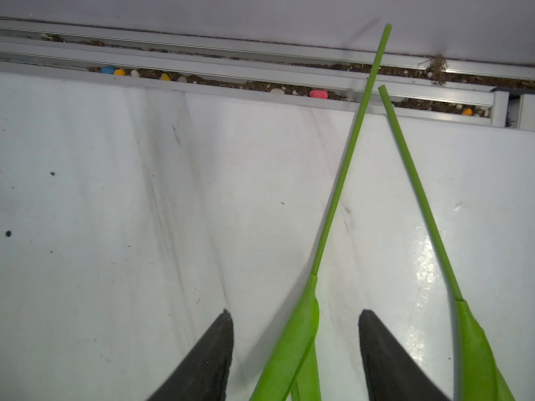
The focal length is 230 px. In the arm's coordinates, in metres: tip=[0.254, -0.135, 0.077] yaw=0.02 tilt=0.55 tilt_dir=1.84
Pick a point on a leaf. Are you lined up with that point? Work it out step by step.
Leaf: at (289, 347)
Where the gripper would land: (308, 280)
Gap right in the picture ≈ -0.011 m
Gap up in the picture ≈ -0.038 m
Picture right, in the arm's axes = (cos(yaw), sin(yaw)) = (cos(0.02), sin(0.02)) = (1.000, 0.020)
Picture up, in the arm's axes = (-sin(yaw), cos(yaw)) = (-0.020, 1.000)
Move = gap right × picture right + gap up × picture up = -0.011 × (1.000, 0.020) + (-0.038) × (-0.020, 1.000) = (-0.010, -0.038) m
Target = tip + move = (0.254, -0.135) + (-0.010, -0.038) = (0.244, -0.173) m
Length of the move = √((-0.010)² + (-0.038)²) = 0.039 m
Lined up (within 0.02 m)? 0.039 ≥ 0.02, so no
